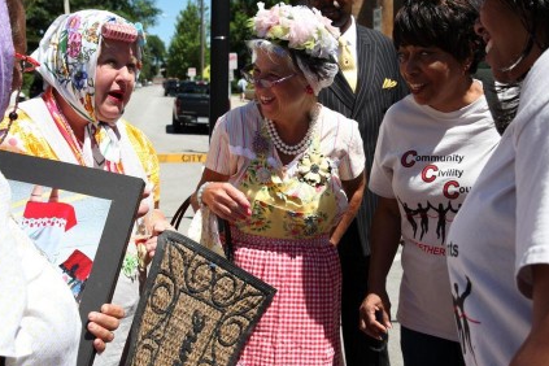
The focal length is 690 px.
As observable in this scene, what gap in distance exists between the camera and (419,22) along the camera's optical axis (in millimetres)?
2600

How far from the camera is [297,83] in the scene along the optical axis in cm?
279

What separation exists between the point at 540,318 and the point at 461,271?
0.32 meters

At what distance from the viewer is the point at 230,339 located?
242 cm

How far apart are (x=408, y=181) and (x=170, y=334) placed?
1.02 metres

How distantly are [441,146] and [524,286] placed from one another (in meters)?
1.59

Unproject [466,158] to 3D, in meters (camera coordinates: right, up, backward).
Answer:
(0.69, 0.09, -2.51)

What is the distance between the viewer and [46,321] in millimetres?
1254

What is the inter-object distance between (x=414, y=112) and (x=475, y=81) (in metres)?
0.27

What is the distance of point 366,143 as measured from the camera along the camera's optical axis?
11.4 feet

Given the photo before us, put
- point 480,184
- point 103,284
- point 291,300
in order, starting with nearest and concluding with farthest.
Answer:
1. point 480,184
2. point 103,284
3. point 291,300

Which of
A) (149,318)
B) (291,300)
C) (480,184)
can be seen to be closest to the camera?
(480,184)

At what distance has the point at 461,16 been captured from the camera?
2.57 metres

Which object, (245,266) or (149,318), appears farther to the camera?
(245,266)

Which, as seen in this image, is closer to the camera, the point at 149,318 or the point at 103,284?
the point at 103,284

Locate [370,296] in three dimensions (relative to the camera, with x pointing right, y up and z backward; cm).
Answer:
(38, -45, -275)

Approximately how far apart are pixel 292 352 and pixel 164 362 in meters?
0.60

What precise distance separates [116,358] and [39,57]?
1063 millimetres

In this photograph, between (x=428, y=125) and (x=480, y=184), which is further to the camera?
(x=428, y=125)

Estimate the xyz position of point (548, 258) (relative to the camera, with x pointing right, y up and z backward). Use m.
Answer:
(0.35, -0.10, -0.89)

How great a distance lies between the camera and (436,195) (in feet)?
8.27

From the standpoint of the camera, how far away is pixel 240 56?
188 feet

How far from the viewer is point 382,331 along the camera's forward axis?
2.73 m
